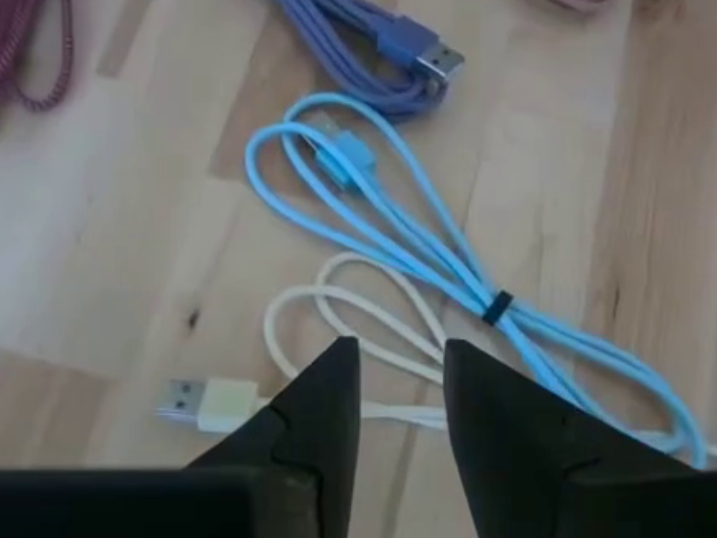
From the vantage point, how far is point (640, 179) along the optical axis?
188 mm

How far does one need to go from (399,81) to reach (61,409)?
0.505ft

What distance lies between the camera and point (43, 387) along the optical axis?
0.538 ft

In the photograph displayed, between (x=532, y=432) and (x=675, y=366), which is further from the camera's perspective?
(x=675, y=366)

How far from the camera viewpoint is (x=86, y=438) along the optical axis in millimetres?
161

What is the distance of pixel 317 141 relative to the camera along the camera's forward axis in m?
0.180

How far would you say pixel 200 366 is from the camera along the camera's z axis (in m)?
0.167

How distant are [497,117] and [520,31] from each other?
0.038 meters

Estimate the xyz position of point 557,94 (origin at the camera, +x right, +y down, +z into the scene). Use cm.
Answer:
(7.3, -6.4, 19.6)

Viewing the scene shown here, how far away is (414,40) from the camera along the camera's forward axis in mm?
181

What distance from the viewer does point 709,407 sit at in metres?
0.168

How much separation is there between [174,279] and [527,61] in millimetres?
149

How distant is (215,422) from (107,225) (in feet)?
0.247

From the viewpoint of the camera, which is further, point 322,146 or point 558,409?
point 322,146

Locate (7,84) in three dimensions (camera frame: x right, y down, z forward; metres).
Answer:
(-0.125, -0.066, 0.188)

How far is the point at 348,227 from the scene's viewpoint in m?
0.181

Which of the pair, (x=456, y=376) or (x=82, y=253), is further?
(x=82, y=253)
